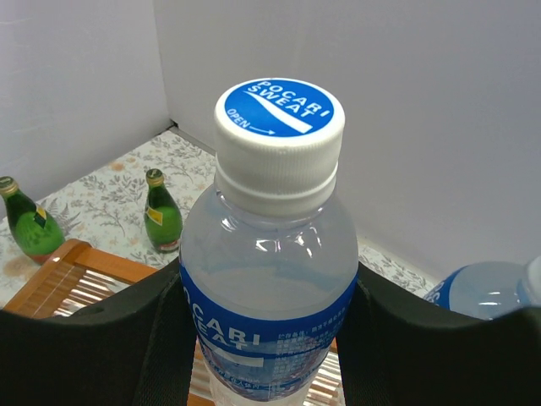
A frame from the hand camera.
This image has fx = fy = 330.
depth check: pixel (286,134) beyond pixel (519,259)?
no

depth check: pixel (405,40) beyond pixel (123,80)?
no

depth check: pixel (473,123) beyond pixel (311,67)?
no

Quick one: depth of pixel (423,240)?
0.667 metres, roughly.

